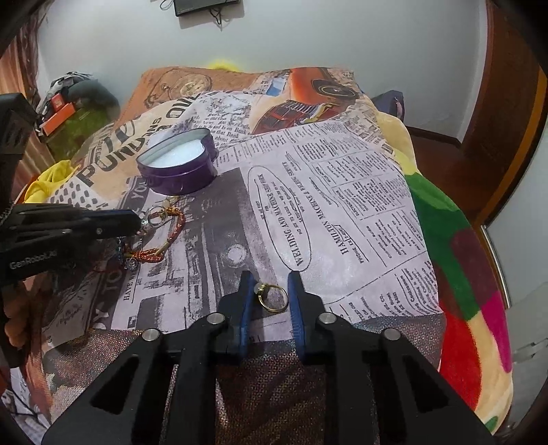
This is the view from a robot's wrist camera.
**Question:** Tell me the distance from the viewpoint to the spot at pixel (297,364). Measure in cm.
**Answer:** 8.7 cm.

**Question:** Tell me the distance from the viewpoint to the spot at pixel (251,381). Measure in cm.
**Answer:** 8.2 cm.

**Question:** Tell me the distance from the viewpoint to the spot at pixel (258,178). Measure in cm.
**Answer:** 20.3 cm.

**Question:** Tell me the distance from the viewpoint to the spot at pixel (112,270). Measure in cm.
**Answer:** 13.7 cm.

